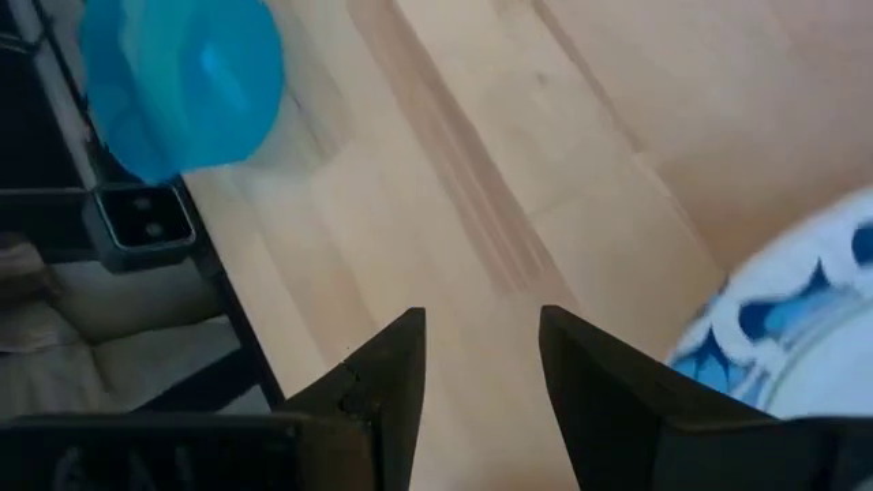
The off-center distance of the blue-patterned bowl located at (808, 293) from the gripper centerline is 72 mm right.
